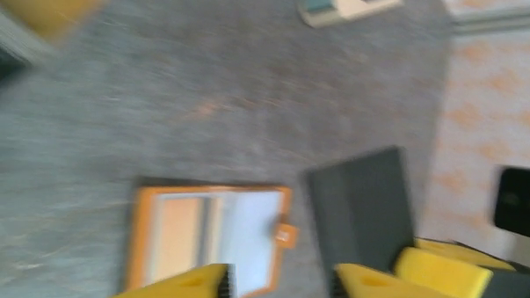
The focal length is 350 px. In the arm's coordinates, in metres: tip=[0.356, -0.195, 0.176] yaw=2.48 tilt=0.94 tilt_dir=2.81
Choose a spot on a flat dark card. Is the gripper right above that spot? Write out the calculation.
Flat dark card: pixel (360, 204)
Where the gripper would land: (57, 184)
Error right in the image ≈ 0.077 m
Error up in the image ≈ -0.002 m
Image right, in the arm's axes = (cos(yaw), sin(yaw)) = (cos(2.48), sin(2.48)) = (-0.789, 0.614)
Image up, in the arm's axes = (-sin(yaw), cos(yaw)) = (-0.614, -0.789)
Move = error right * image right + error up * image up = 0.077 * (-0.789, 0.614) + (-0.002) * (-0.614, -0.789) = (-0.060, 0.049) m
Target = tip + move = (0.356, -0.195) + (-0.060, 0.049) = (0.296, -0.146) m
Distance to move = sqrt((-0.060)^2 + 0.049^2) = 0.077 m
Lined up (within 0.02 m)? 0.077 >= 0.02, so no
